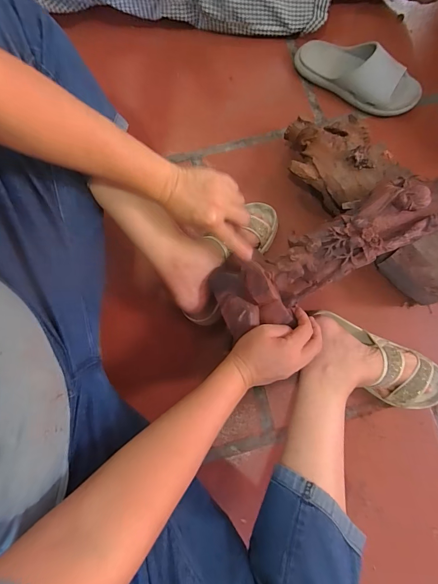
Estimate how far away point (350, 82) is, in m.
0.61
